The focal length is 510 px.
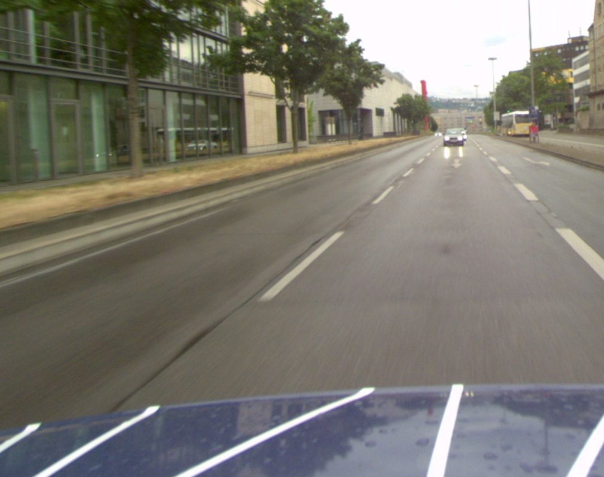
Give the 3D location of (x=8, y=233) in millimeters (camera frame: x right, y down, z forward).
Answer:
(-3653, -199, 8382)

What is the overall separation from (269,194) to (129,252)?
20.3ft

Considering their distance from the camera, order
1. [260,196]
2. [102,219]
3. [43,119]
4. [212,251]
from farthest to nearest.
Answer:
[43,119]
[260,196]
[102,219]
[212,251]

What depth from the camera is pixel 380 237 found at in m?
8.03

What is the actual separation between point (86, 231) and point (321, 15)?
902 inches

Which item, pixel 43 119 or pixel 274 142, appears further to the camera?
pixel 274 142

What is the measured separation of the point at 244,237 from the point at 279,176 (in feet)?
25.5

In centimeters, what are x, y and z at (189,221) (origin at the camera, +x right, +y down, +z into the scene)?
(-193, -41, 1079)

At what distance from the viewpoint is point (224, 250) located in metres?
8.03

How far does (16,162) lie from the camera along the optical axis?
2090 centimetres

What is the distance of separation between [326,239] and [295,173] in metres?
9.88

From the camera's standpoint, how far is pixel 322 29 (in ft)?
94.7

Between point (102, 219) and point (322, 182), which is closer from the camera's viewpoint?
point (102, 219)

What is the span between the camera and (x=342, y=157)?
24134mm

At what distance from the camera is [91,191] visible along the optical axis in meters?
14.7

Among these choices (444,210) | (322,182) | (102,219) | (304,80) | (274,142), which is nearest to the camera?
(102,219)

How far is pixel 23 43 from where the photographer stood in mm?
20595

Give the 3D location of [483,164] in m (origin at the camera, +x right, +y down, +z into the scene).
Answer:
(7.48, -2.89, 20.07)

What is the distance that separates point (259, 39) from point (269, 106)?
1283 cm

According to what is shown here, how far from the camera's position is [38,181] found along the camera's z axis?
840 inches

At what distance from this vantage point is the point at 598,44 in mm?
62081

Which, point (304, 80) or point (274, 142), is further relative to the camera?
point (274, 142)

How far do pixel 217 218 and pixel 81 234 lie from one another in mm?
2511
